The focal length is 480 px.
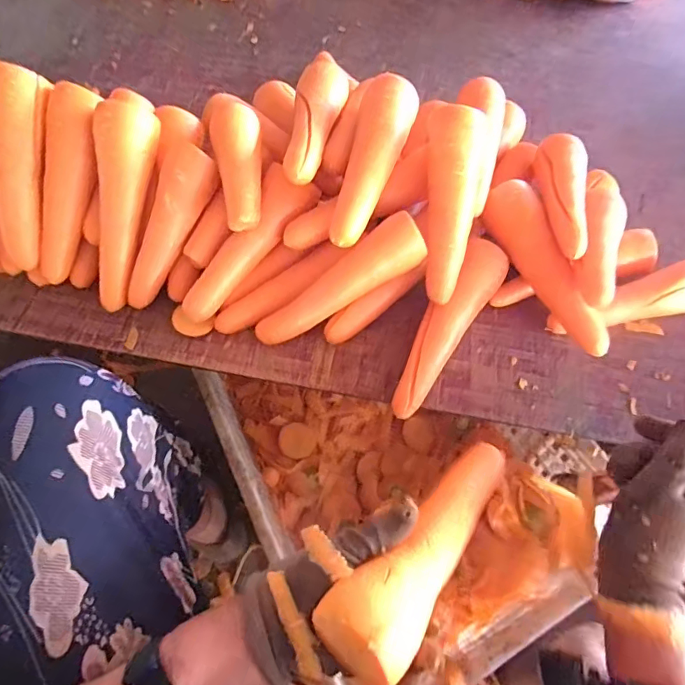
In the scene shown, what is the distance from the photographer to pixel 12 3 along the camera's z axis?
33.05 inches

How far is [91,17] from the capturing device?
819mm

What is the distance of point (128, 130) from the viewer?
477mm

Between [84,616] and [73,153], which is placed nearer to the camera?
[84,616]

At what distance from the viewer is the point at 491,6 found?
878 mm

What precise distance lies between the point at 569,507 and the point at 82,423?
0.370 metres

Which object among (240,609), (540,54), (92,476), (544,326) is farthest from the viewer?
(540,54)

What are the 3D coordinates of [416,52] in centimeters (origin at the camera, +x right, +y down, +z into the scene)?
(12.2, -47.7, 78.6)

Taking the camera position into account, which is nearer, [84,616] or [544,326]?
[84,616]

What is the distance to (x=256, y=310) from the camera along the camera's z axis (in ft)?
1.695

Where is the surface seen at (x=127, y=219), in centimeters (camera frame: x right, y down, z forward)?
(-22.5, -12.9, 50.1)

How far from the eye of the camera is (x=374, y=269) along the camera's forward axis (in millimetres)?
471

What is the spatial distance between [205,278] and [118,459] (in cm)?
20.0

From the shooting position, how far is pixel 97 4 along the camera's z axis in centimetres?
84.1

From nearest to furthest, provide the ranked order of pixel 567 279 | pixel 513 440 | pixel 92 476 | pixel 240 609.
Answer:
pixel 240 609 < pixel 92 476 < pixel 567 279 < pixel 513 440

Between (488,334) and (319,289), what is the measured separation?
19.2 cm

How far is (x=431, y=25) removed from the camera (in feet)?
2.734

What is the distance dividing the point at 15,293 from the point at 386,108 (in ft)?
1.513

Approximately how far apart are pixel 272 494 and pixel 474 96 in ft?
1.835

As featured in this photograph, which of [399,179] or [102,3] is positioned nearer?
[399,179]

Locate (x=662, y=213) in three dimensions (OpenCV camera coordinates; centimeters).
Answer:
(40.7, -16.4, 60.8)

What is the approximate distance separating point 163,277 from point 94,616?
1.040 ft

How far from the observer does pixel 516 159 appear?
59.5 centimetres
